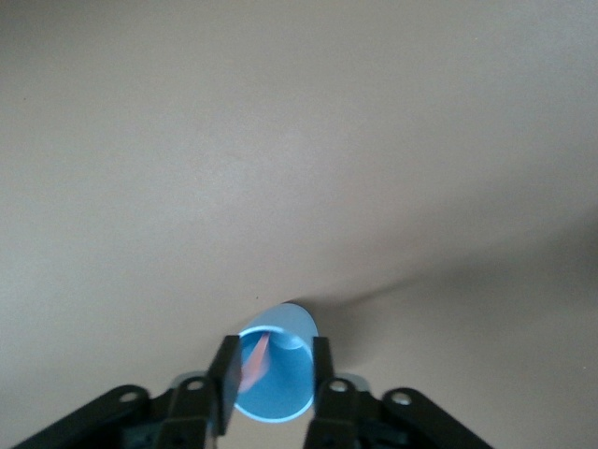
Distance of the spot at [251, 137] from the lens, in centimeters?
36.6
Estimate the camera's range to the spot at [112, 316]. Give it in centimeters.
40.6
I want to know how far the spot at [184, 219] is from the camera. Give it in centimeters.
38.3
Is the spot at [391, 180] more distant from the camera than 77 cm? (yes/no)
no
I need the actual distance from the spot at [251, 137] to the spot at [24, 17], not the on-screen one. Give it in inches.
10.8
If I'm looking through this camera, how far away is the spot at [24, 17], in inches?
14.9
